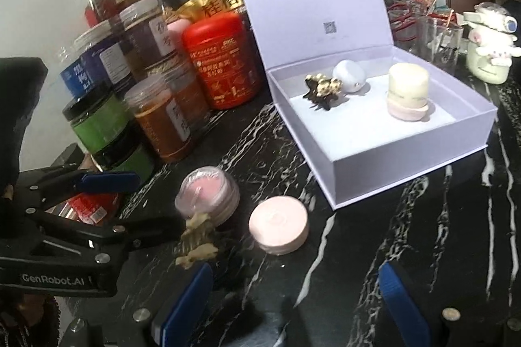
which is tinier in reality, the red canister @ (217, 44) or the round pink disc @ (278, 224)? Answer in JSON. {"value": "round pink disc"}
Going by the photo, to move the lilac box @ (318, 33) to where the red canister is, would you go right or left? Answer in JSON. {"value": "left"}
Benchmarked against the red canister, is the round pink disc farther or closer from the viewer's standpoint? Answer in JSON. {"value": "closer"}
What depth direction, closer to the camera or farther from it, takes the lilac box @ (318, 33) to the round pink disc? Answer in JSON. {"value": "closer"}
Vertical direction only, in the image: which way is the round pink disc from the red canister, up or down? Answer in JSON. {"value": "down"}
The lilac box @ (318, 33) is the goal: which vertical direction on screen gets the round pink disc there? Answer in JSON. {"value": "up"}
